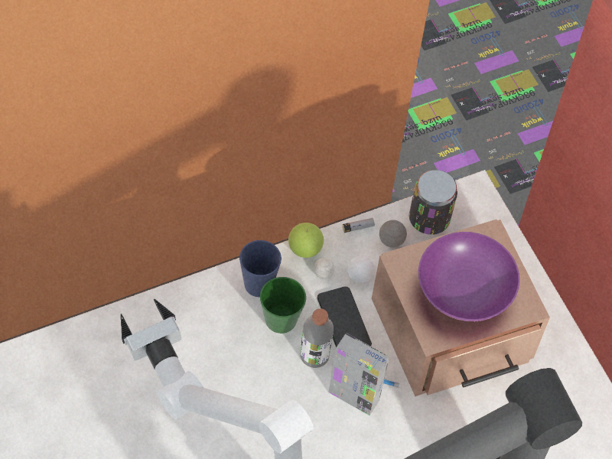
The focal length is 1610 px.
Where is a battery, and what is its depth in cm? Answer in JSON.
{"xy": [358, 225], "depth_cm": 332.1}
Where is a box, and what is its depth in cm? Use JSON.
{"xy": [358, 373], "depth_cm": 300.5}
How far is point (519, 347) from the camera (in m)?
3.097
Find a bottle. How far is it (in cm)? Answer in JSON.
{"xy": [317, 339], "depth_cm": 306.5}
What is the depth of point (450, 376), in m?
3.095
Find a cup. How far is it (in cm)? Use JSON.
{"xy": [282, 303], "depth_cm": 322.1}
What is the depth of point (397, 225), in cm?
328.1
